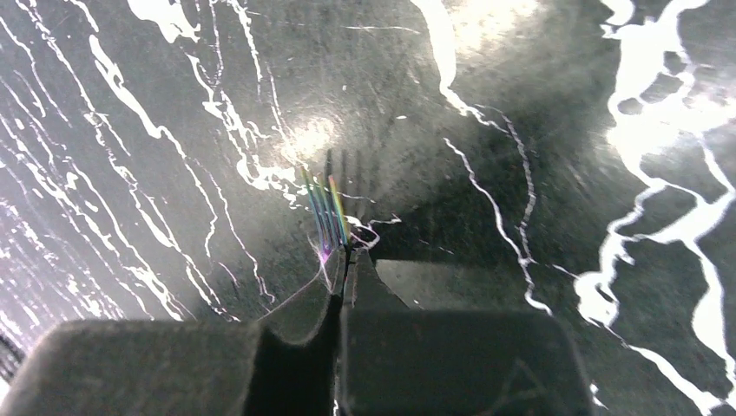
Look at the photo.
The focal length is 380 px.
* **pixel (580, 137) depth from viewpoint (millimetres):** 100
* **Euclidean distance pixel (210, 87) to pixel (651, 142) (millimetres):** 151
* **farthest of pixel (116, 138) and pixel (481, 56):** pixel (116, 138)
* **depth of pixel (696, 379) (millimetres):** 115
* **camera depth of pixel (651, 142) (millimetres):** 93
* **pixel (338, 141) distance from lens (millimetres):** 136
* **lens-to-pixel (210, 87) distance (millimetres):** 152
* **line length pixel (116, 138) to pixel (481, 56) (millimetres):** 191
